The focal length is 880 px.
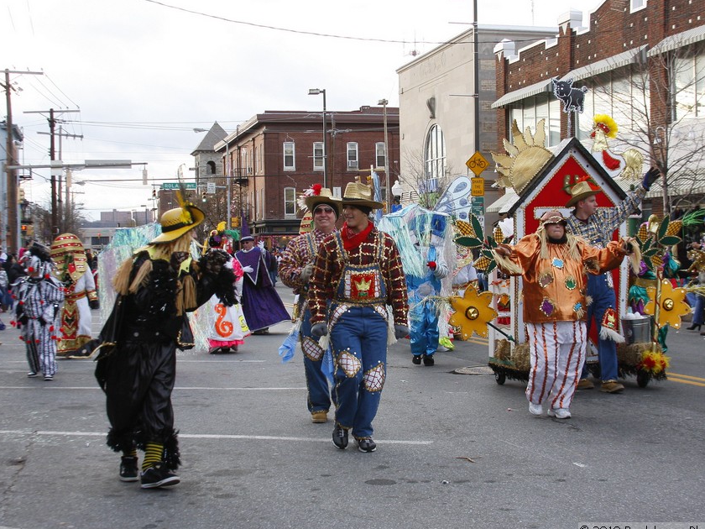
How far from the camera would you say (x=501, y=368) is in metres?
9.64

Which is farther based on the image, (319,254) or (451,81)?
(451,81)

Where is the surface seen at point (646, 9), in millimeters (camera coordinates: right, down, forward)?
(8656, -7496, 25984)

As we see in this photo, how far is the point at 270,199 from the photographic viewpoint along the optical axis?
6615 centimetres

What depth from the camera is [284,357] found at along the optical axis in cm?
865

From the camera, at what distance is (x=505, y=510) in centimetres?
510

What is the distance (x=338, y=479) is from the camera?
19.3 ft

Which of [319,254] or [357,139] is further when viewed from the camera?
[357,139]

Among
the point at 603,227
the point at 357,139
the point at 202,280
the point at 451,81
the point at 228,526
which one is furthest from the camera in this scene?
the point at 357,139

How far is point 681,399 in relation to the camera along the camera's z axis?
28.7 ft

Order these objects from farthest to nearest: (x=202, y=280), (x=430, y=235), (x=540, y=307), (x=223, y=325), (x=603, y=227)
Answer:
(x=223, y=325) → (x=430, y=235) → (x=603, y=227) → (x=540, y=307) → (x=202, y=280)

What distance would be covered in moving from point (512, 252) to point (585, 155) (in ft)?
7.44

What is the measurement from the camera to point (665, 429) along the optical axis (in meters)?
7.30

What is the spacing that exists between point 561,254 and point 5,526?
4.99 metres

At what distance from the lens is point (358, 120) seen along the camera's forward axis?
66.4m

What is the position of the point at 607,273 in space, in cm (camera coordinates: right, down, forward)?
(263, 9, 913)

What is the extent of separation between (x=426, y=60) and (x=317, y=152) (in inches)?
890

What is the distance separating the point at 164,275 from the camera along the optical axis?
579 centimetres

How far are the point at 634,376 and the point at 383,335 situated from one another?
4544 mm

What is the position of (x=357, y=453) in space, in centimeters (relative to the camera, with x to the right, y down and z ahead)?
(4, 142, 666)

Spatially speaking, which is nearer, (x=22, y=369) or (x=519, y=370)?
(x=519, y=370)

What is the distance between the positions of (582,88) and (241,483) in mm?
7222

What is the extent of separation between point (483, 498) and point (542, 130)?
17.1ft
